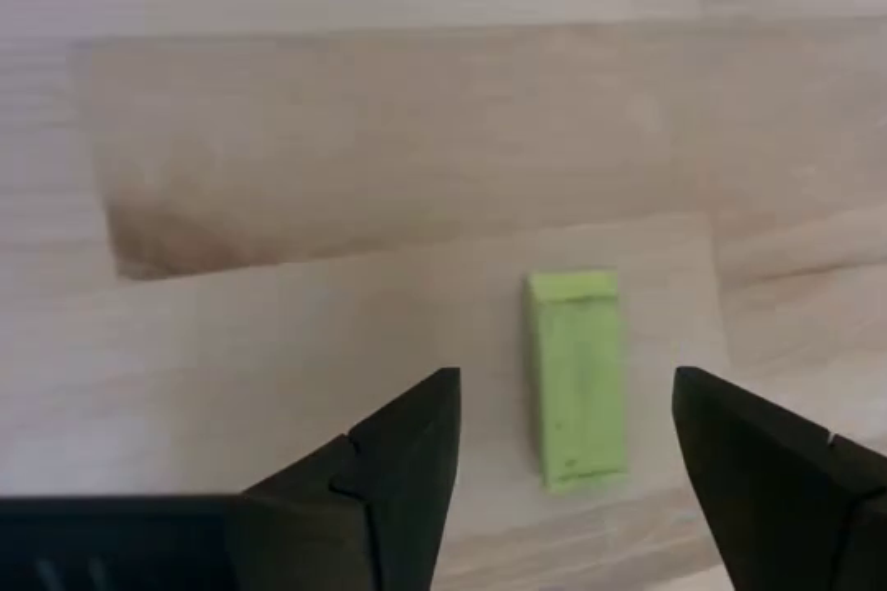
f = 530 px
Query: What's the biggest dimension of the yellow-green eraser-like block? Reply in plain English.
Result: It comes to about 5.1 centimeters.
Query: What would you say the width of the yellow-green eraser-like block is? Reply in plain English.
Result: That'd be about 2.2 centimeters.
